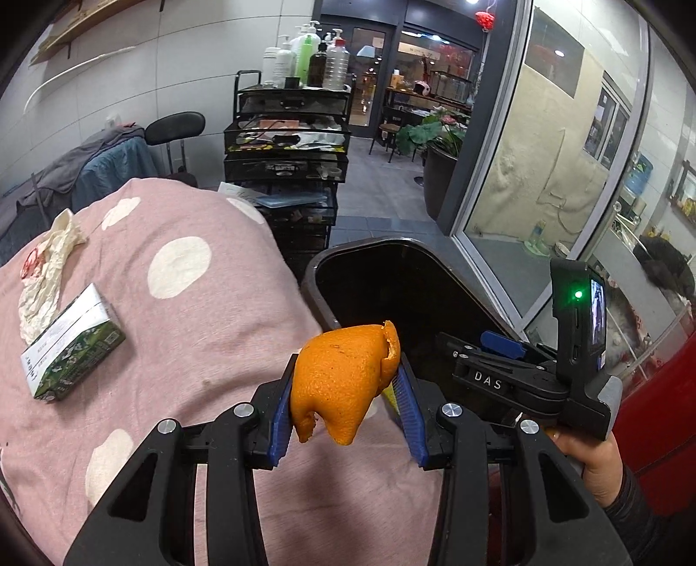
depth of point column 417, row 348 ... 46.6 centimeters
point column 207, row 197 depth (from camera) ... 30.4 centimeters
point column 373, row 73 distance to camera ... 309.3 centimeters
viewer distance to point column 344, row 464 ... 12.6 centimeters
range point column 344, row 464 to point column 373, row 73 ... 456.9 centimeters
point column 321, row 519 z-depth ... 9.7 centimeters
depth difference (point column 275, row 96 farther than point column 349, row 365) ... 50.7 centimeters
